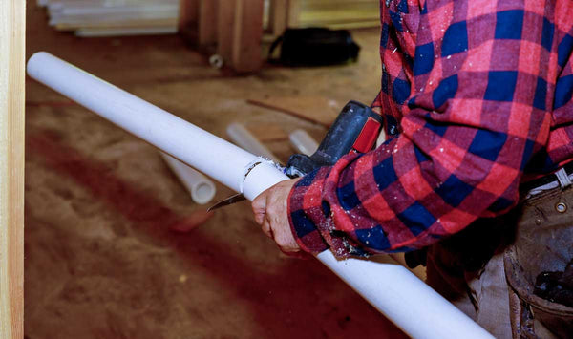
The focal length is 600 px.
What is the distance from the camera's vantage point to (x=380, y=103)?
153 centimetres

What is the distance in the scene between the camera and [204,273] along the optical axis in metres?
2.46

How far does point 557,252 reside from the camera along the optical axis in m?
1.17

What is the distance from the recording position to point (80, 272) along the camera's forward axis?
2.42m

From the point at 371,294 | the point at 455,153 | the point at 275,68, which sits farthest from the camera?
the point at 275,68

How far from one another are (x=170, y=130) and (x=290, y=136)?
2251mm

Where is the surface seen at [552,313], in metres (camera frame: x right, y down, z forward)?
(0.52, 0.28, 1.17)

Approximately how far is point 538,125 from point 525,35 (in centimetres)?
13

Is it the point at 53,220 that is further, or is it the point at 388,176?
the point at 53,220

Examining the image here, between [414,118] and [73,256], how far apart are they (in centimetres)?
195

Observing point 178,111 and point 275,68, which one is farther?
point 275,68

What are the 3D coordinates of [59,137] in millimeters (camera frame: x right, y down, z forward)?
(-1312, -182, 3443)

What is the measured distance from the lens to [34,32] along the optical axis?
5105mm

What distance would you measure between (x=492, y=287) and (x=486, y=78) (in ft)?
1.93

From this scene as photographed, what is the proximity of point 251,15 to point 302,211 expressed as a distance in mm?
3671

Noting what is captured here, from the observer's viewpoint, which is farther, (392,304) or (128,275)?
(128,275)

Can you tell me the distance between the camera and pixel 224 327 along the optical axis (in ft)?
7.22

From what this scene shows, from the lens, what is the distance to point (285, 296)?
93.0 inches

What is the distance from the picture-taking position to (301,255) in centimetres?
122

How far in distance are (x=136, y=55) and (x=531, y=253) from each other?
423 cm

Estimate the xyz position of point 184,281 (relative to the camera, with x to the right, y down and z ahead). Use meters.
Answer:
(-0.41, 0.45, 2.41)

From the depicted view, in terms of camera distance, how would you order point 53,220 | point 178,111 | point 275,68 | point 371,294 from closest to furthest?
1. point 371,294
2. point 53,220
3. point 178,111
4. point 275,68

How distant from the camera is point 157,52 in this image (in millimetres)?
5031
